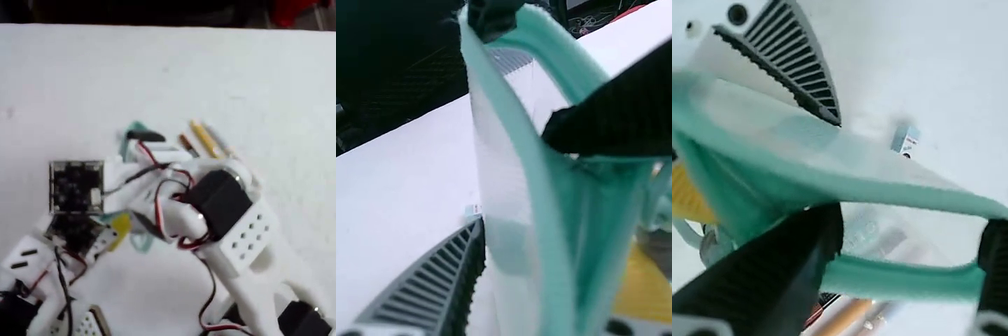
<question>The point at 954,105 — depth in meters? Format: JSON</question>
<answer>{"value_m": 0.323}</answer>
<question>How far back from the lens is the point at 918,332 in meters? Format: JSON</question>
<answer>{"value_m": 0.356}</answer>
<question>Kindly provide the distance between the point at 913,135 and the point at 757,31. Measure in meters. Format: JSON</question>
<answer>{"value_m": 0.197}</answer>
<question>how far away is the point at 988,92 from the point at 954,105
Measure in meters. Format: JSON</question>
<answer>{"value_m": 0.036}</answer>
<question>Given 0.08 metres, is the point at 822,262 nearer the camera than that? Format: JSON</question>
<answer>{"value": false}</answer>
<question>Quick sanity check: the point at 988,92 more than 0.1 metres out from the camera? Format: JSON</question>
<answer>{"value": true}</answer>
